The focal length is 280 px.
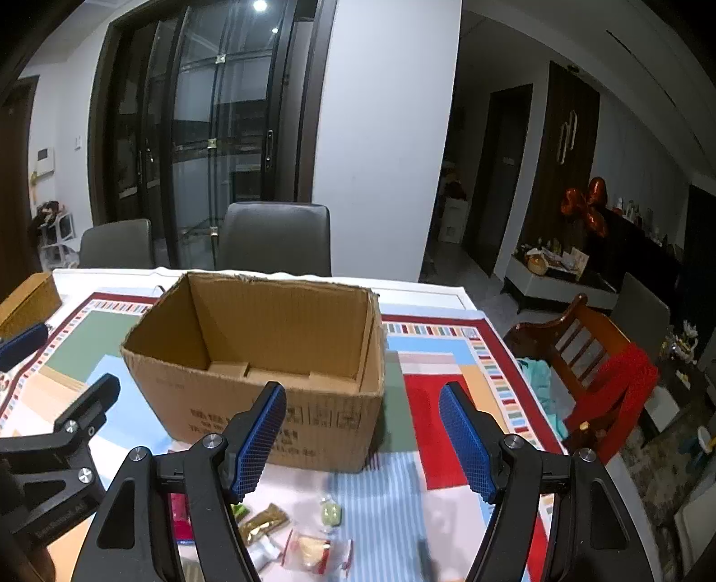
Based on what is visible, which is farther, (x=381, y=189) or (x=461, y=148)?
(x=461, y=148)

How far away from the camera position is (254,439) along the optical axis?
77 millimetres

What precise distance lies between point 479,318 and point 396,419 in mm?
339

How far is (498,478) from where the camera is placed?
59 millimetres

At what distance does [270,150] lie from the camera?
1.225 metres

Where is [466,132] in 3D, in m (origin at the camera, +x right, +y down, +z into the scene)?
(1.403, -2.115, 3.039)

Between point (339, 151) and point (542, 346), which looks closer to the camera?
point (542, 346)

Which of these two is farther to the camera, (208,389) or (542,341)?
(542,341)

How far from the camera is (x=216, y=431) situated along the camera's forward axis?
21.6 centimetres

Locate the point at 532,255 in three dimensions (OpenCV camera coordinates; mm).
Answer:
(1394, -305, 1914)

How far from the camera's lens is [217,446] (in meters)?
0.068

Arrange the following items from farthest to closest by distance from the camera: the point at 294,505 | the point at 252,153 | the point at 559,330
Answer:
1. the point at 252,153
2. the point at 559,330
3. the point at 294,505

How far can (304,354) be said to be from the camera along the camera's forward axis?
34.9 cm

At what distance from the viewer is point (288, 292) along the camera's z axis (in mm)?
305

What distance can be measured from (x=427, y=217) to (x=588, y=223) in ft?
5.508

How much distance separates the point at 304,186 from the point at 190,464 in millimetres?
1325

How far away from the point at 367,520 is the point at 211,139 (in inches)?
64.31

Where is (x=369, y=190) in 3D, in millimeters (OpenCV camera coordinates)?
(53, -476, 1259)

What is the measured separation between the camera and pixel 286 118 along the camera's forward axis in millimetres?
1157

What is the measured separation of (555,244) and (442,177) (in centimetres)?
178.6

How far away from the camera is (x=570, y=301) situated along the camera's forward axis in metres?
1.952

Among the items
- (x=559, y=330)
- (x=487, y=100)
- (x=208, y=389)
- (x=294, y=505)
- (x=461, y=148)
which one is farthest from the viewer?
(x=461, y=148)

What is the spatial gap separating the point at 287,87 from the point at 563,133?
2.122 meters
